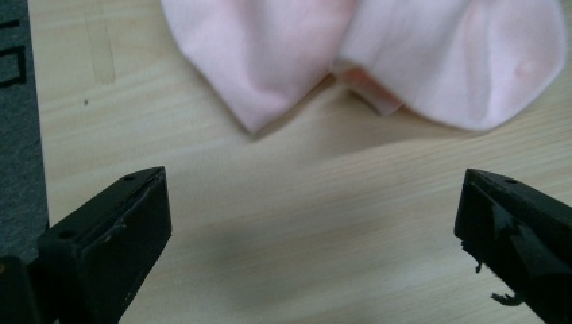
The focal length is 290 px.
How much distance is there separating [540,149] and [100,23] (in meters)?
0.22

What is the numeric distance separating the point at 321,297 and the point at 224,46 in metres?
0.12

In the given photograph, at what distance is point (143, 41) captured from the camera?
142 millimetres

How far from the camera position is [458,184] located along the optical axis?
0.13 m

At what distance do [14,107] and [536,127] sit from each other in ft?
3.65

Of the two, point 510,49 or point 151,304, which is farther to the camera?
point 510,49

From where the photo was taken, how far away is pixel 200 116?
0.14 metres

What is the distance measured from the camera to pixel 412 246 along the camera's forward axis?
124mm

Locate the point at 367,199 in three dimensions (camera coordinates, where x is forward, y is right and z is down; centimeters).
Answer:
(12.8, 3.6, 1.7)

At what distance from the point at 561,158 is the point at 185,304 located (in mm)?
178

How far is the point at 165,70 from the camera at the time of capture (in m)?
0.14

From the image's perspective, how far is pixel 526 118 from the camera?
0.14 m

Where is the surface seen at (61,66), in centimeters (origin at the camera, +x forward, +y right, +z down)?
(13.8, -10.7, -4.5)

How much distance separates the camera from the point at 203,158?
0.13 meters

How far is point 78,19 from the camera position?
0.14 m

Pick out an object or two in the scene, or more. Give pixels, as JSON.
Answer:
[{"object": "pink sock", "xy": [364, 61]}]
